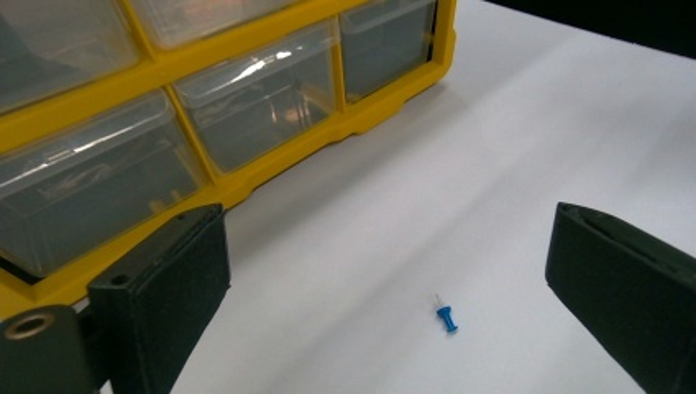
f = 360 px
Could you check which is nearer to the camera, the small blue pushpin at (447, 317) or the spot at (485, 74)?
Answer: small blue pushpin at (447, 317)
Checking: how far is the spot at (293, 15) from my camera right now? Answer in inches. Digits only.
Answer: 8.6
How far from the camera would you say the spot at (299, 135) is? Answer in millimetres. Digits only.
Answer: 285
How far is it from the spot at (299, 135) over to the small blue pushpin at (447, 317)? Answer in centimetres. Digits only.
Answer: 17.3
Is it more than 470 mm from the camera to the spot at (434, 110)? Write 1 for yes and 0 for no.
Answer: 0
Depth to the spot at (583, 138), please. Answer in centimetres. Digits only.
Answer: 30.0
